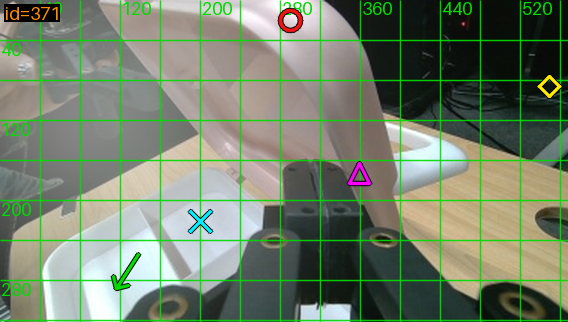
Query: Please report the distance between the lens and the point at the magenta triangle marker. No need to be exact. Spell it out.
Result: One hundred two millimetres.
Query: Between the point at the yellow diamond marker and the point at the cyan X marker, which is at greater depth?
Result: The point at the yellow diamond marker.
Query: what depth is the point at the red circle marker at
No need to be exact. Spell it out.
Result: Eighty-six millimetres.
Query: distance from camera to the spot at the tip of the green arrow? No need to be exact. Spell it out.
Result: Two hundred fifty millimetres.
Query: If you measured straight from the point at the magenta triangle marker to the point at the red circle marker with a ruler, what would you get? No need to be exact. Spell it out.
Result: Forty-nine millimetres.
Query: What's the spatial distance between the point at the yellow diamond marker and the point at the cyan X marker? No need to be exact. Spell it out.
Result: Two thousand sixty-five millimetres.
